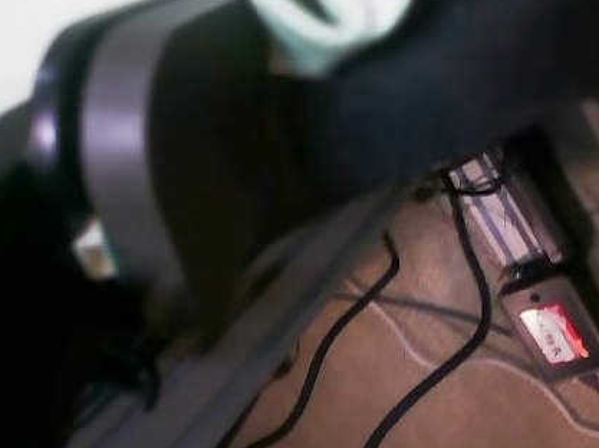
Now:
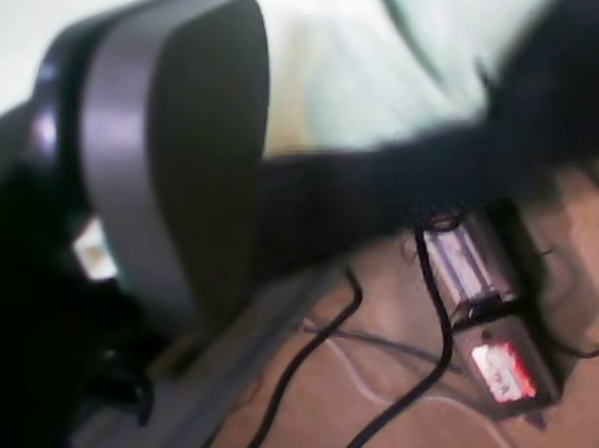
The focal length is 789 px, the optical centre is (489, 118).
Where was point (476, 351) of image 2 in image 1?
[525, 313]
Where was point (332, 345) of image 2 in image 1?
[377, 310]
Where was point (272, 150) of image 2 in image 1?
hidden
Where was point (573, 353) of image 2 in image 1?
out of view
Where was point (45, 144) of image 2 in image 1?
on the gripper
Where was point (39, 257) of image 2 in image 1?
on the gripper
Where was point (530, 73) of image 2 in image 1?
out of view
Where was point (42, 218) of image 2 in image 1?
on the gripper
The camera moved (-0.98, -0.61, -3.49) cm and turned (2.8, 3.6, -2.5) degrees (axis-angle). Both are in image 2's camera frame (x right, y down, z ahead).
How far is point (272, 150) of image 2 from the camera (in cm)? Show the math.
In image 1: hidden, so can't triangulate
Depth by eye ~ 16.3 cm
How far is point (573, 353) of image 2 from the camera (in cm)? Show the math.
In image 1: out of view, so can't triangulate
Depth by eye ~ 101.9 cm
